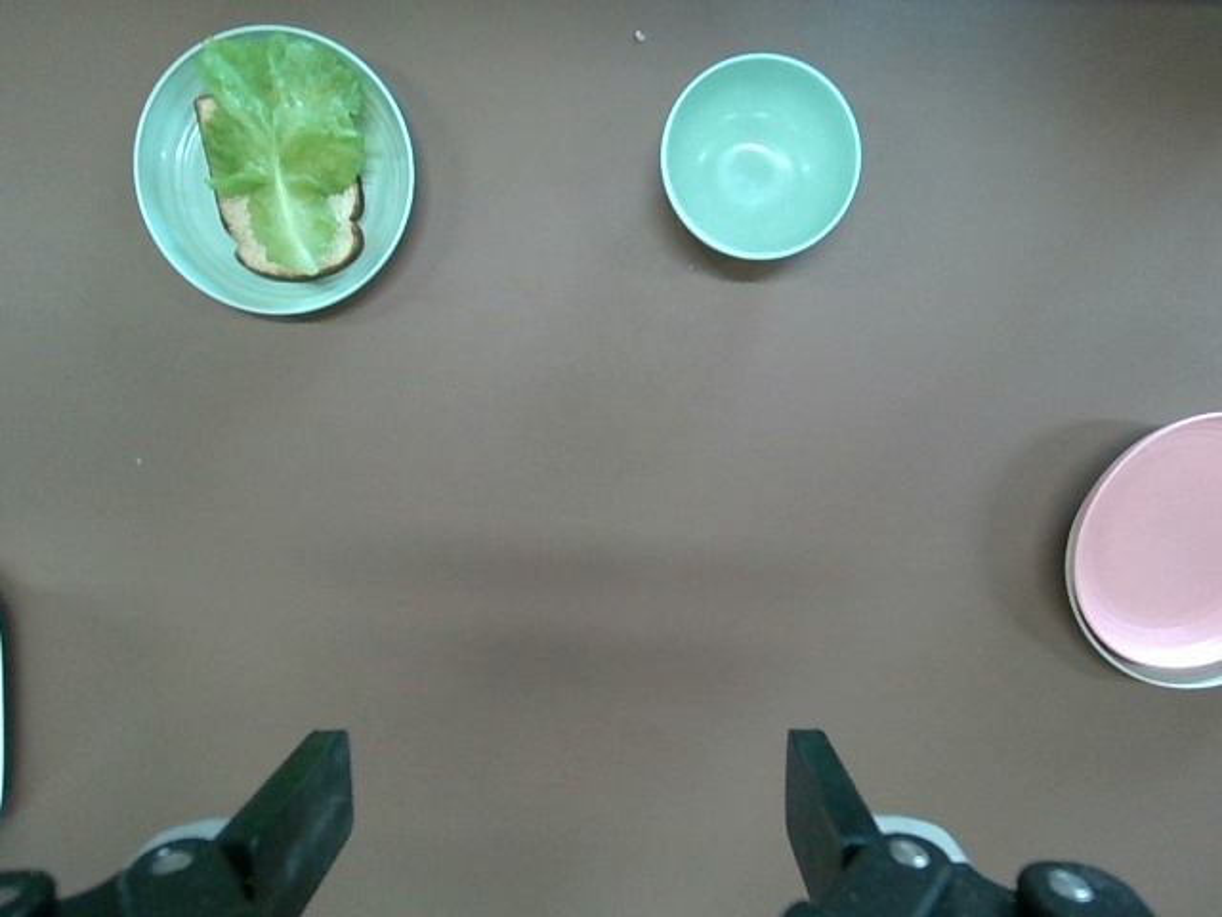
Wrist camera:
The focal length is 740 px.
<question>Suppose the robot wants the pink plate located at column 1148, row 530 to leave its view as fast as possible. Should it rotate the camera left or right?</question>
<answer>left</answer>
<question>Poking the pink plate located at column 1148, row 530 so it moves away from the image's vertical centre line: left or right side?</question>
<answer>left</answer>
